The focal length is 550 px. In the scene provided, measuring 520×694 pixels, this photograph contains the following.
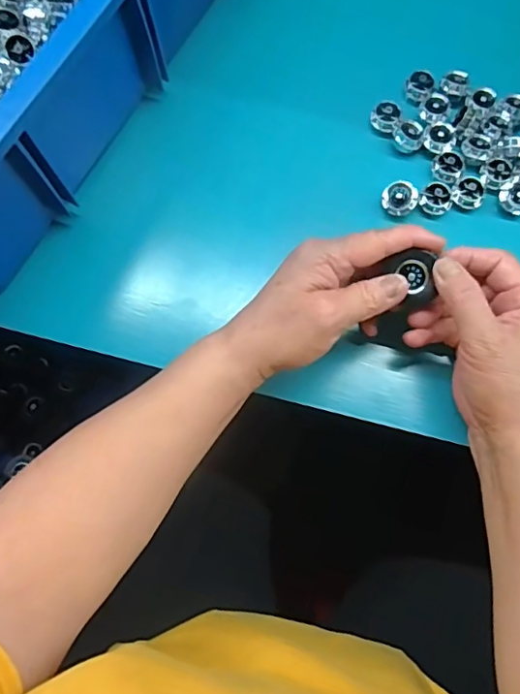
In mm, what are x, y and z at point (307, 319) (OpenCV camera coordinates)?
(28, -16, 315)

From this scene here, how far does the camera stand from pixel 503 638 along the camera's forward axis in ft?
1.041

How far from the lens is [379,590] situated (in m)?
0.538

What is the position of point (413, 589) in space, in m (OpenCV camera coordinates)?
(0.151, 0.236, 0.526)

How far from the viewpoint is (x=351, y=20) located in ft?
1.691

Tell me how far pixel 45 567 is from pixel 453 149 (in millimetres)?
391

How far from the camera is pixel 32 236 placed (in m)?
0.406

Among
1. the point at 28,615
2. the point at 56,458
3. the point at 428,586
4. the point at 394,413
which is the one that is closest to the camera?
the point at 28,615

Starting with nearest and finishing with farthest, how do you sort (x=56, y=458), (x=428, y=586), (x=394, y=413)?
(x=56, y=458), (x=394, y=413), (x=428, y=586)

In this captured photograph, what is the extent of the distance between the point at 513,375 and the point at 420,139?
214 mm

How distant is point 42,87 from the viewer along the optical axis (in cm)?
32.3

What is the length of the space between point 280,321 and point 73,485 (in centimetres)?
14.4

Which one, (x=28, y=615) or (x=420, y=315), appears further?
(x=420, y=315)

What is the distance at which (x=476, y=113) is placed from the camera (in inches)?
16.41

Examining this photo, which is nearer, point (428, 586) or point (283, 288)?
point (283, 288)

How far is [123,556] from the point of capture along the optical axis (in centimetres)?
33.6

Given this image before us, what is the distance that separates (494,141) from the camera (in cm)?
40.9

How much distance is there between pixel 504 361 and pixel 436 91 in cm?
24.8

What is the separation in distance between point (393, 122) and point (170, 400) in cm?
27.6

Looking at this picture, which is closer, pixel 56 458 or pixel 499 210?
pixel 56 458

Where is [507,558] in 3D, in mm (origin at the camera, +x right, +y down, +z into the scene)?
(148, 126, 317)

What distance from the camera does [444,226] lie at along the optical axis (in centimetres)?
40.6

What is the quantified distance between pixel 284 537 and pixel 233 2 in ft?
1.654
